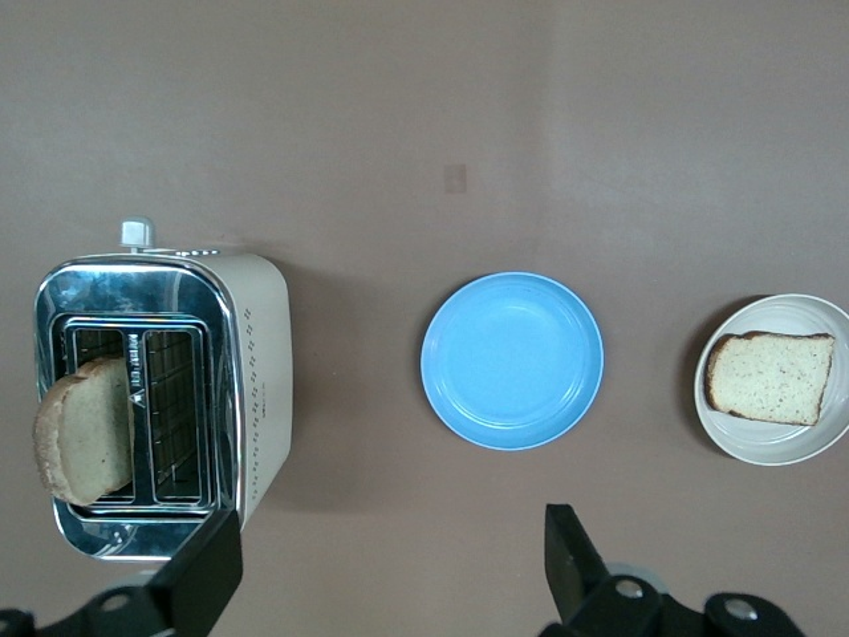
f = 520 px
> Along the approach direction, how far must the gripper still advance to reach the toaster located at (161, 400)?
approx. 242 mm
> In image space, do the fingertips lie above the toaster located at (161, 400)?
no
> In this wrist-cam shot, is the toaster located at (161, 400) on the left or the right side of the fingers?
left
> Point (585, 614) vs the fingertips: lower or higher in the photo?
lower
